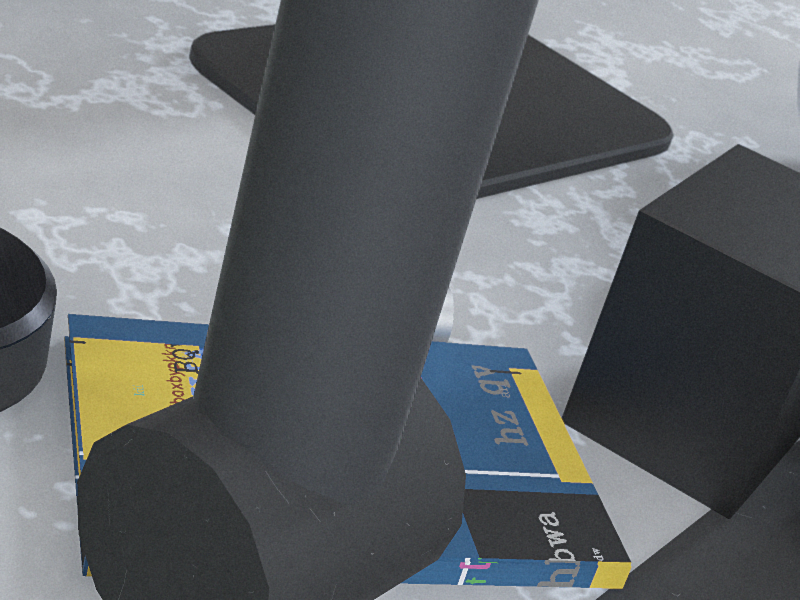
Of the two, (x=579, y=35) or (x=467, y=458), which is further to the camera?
(x=579, y=35)

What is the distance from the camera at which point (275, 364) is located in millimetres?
306

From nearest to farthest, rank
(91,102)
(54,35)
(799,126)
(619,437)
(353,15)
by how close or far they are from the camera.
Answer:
(353,15), (619,437), (91,102), (54,35), (799,126)

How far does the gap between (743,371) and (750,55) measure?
0.49 metres

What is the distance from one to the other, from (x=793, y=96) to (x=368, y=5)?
71.4cm

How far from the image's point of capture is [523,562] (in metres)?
0.49

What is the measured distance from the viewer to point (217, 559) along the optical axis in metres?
0.32

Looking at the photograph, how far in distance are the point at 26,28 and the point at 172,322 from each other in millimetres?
265

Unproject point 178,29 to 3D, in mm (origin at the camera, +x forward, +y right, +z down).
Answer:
(796, -114, -139)

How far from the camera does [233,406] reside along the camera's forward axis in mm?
315

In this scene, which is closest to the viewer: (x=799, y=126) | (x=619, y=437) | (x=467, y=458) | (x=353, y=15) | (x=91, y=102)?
(x=353, y=15)

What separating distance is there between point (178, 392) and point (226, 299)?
0.21 meters

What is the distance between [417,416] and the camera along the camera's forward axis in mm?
349

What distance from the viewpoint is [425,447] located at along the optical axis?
0.35 metres

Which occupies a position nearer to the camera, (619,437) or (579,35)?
(619,437)

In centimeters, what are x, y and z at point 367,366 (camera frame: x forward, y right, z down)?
(30.6, -0.6, 1.3)

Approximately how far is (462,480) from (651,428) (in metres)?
0.21

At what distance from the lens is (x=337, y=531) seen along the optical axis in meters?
0.32

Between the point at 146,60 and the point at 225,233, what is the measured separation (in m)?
0.16

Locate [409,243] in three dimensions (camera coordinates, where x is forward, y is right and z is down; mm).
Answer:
(292, 2, -11)

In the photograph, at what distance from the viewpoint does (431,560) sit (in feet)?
1.20

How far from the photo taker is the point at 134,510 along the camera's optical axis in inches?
13.04
